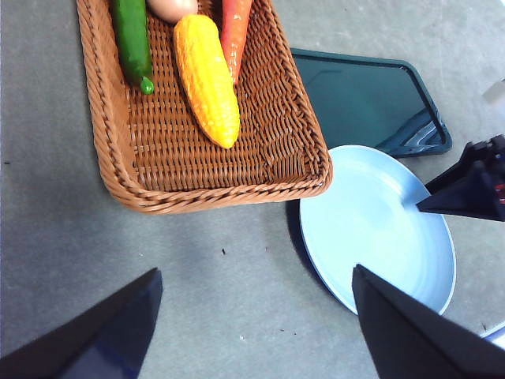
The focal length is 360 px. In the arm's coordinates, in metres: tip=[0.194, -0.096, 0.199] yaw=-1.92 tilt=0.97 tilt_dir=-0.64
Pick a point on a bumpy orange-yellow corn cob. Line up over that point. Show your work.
Bumpy orange-yellow corn cob: pixel (207, 77)
Spot straight below the gripper: (165, 350)
Gap right in the picture ≈ -0.004 m
Gap up in the picture ≈ 0.216 m
Picture right, in the arm's axes = (cos(yaw), sin(yaw)) = (cos(-1.92), sin(-1.92)) = (-0.342, -0.940)
Picture up, in the arm's axes = (-sin(yaw), cos(yaw)) = (0.940, -0.342)
Move = gap right · picture right + gap up · picture up = -0.004 · (-0.342, -0.940) + 0.216 · (0.940, -0.342) = (0.204, -0.070) m
Target = tip + move = (0.194, -0.096) + (0.204, -0.070) = (0.398, -0.166) m
Distance to move = √(0.204² + (-0.070)²) = 0.216 m
Lined up before moving (within 0.02 m)? 0.216 ≥ 0.02, so no
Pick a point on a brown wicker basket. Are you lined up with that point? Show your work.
Brown wicker basket: pixel (291, 134)
Spot straight below the gripper: (165, 350)
Gap right in the picture ≈ 0.087 m
Gap up in the picture ≈ 0.190 m
Picture right, in the arm's axes = (cos(yaw), sin(yaw)) = (cos(-1.92), sin(-1.92)) = (-0.342, -0.940)
Picture up, in the arm's axes = (-sin(yaw), cos(yaw)) = (0.940, -0.342)
Move = gap right · picture right + gap up · picture up = 0.087 · (-0.342, -0.940) + 0.190 · (0.940, -0.342) = (0.149, -0.147) m
Target = tip + move = (0.194, -0.096) + (0.149, -0.147) = (0.343, -0.243) m
Distance to move = √(0.149² + (-0.147)²) = 0.209 m
Lined up (within 0.02 m)? 0.209 ≥ 0.02, so no
